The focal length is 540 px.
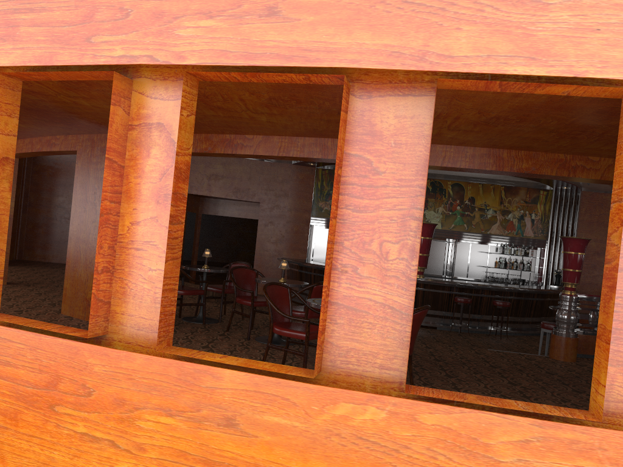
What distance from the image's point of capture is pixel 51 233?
43.3 feet

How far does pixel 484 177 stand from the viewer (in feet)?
46.7

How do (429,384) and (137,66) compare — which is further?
(429,384)

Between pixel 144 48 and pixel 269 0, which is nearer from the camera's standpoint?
pixel 269 0

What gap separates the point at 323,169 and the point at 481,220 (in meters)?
4.42

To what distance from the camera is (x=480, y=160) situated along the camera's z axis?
16.2 ft

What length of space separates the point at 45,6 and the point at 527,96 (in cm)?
281

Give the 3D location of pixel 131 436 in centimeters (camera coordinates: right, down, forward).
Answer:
(-91, 99, 273)

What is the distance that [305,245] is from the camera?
47.7 feet

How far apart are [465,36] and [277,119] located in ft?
8.05

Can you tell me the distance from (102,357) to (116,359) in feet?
0.28

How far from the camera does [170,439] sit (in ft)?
8.76

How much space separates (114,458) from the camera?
9.02 ft

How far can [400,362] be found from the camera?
2619 millimetres

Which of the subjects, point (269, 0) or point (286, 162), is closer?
point (269, 0)

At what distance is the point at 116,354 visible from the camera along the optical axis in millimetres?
2760

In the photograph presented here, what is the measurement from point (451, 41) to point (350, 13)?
480 mm

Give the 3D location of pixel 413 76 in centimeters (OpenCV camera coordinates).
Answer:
(50, -80, 262)

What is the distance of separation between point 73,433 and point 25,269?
31.6 feet

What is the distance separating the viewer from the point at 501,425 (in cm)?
233

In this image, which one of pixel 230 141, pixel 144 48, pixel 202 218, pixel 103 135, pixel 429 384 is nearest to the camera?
pixel 144 48

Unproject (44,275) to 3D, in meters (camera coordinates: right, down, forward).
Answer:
(-5.21, 0.67, 10.51)

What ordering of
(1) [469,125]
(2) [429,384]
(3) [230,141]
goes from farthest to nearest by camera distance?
(3) [230,141], (2) [429,384], (1) [469,125]
